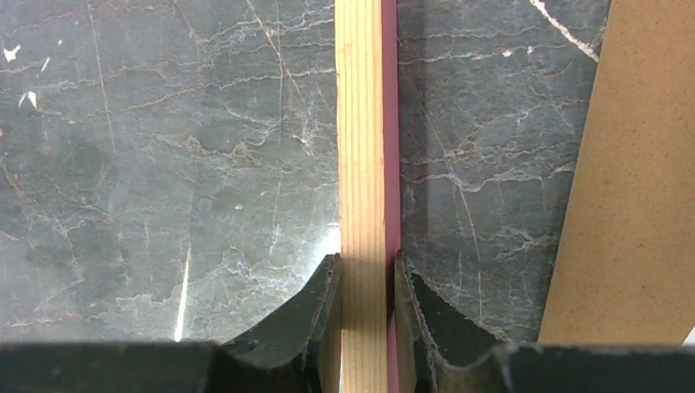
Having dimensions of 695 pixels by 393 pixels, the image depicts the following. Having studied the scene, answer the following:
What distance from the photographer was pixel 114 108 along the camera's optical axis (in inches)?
7.92

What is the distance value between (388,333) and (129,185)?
133mm

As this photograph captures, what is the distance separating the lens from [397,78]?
6.10 inches

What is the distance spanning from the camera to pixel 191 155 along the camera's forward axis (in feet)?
0.615

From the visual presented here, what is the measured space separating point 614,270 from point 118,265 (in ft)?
0.649

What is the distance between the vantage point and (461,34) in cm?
14.9

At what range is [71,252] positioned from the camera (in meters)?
0.212

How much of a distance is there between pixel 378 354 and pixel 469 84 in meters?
0.094

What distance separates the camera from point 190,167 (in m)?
0.188

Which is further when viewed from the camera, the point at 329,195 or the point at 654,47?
the point at 329,195

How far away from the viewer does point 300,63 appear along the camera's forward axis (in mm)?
170

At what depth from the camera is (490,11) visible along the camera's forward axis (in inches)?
5.75

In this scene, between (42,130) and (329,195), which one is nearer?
(329,195)

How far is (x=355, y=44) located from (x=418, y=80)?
29 mm

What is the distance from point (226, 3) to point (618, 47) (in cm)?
14.3

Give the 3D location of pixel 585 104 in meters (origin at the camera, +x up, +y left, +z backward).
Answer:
(0.029, -0.076, -0.136)

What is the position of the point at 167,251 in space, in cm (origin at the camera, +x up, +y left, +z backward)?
(-2.4, 7.6, -19.2)

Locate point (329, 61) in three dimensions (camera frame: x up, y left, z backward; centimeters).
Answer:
(5.0, 0.6, -16.6)

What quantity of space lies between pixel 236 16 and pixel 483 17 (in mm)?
95

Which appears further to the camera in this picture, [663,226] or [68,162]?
[68,162]

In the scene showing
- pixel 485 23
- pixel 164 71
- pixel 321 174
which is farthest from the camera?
pixel 164 71

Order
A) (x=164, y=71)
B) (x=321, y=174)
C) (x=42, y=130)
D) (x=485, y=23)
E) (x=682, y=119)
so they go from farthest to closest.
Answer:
(x=42, y=130) → (x=164, y=71) → (x=321, y=174) → (x=485, y=23) → (x=682, y=119)

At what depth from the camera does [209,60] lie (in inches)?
7.24
